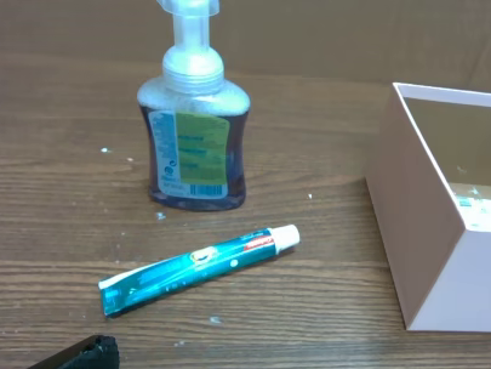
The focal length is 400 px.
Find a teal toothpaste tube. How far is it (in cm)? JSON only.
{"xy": [136, 287], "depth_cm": 26.5}
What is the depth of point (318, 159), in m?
0.428
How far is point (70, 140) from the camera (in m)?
0.396
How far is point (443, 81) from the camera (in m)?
0.627
